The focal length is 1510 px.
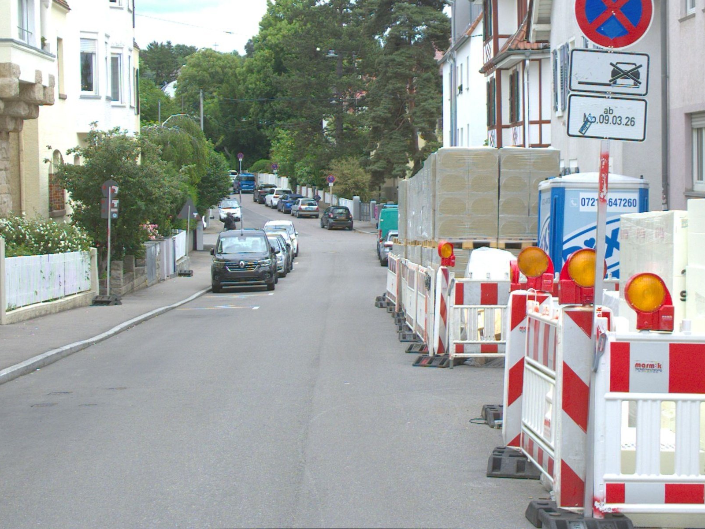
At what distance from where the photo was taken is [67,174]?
41559 millimetres

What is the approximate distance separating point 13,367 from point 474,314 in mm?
6234

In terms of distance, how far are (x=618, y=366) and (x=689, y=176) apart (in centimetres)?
1858

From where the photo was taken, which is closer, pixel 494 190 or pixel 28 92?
pixel 494 190

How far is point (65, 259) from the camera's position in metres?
30.9

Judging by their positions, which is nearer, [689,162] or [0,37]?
[689,162]

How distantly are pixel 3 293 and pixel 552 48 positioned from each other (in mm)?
25081

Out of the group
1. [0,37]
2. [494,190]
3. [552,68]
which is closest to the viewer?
[494,190]

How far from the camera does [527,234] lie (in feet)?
66.8

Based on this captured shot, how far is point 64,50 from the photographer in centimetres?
3537

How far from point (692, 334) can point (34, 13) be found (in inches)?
1050

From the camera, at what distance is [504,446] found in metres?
11.2

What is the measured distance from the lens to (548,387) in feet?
30.7

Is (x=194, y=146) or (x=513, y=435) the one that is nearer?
(x=513, y=435)

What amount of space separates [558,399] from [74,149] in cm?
3431

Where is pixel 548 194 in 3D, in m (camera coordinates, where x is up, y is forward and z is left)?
(0.94, 20.41, -2.64)

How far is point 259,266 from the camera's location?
42.9 m

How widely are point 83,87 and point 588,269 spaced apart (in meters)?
28.0

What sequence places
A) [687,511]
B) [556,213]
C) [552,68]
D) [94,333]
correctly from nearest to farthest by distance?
[687,511] < [556,213] < [94,333] < [552,68]

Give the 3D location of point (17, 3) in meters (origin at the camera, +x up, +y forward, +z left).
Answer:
(5.36, 31.09, 6.92)

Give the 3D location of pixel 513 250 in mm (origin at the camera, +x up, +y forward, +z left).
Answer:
(192, 20415, -2179)

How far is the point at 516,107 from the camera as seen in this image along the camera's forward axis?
1998 inches

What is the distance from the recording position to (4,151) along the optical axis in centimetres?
3375
